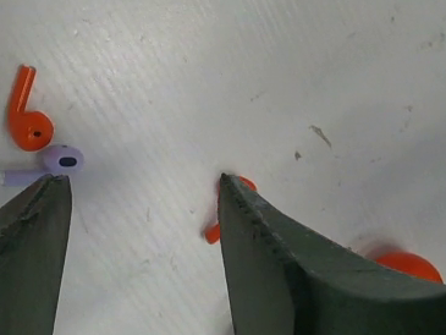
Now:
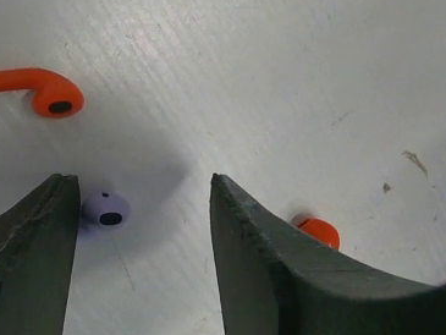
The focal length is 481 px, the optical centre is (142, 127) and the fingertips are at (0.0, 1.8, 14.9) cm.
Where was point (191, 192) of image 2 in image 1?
[136, 150]
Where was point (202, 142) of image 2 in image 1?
[144, 109]
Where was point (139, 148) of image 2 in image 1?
[93, 111]
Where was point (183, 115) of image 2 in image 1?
[129, 85]
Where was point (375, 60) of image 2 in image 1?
[284, 50]
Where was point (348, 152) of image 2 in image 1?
[265, 124]
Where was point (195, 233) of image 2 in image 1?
[139, 185]
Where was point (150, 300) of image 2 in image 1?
[100, 241]
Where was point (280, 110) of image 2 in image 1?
[208, 86]
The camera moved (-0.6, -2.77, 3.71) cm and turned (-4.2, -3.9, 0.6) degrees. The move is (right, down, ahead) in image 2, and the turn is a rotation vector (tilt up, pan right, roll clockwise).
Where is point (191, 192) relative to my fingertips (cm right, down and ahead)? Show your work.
In image 1: (136, 150)
Lens distortion: small
Without the rotation = (136, 150) rotated by (4.2, 3.9, -0.6) degrees = (169, 115)
Disparity in y = 115 - 192 = -77 px
Pixels from centre = 115 - 127 = -12 px
Depth = (focal length * move down - pixels from centre * move ahead) / disparity = (481 * (-2.77) - (-12) * 3.71) / (-77) = (-1332.37 - (-44.52)) / (-77) = -1287.85 / (-77) = 16.7 cm
Right of the camera = (x - centre x) * depth / focal length = (191 - 142) * 16.7 / 481 = 1.7 cm
Down from the camera = (y - centre y) * depth / focal length = (192 - 127) * 16.7 / 481 = 2.3 cm
Offset = (right, down, depth) - fingertips = (1.7, 2.3, 16.7) - (0.0, 1.8, 14.9) = (1.7, 0.5, 1.8) cm
Between the fingers? maybe
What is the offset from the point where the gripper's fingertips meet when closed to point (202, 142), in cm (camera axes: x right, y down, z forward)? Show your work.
In image 1: (144, 109)
Lens distortion: small
Without the rotation = (144, 109) rotated by (4.2, 3.9, -0.6) degrees = (177, 73)
Disparity in y = 73 - 142 = -69 px
Pixels from centre = 73 - 127 = -54 px
Depth = (focal length * move down - pixels from centre * move ahead) / disparity = (481 * (-2.77) - (-54) * 3.71) / (-69) = (-1332.37 - (-200.34)) / (-69) = -1132.03 / (-69) = 16.4 cm
Right of the camera = (x - centre x) * depth / focal length = (202 - 142) * 16.4 / 481 = 2.0 cm
Down from the camera = (y - centre y) * depth / focal length = (142 - 127) * 16.4 / 481 = 0.5 cm
Offset = (right, down, depth) - fingertips = (2.0, 0.5, 16.4) - (0.0, 1.8, 14.9) = (2.0, -1.3, 1.5) cm
Between the fingers? no
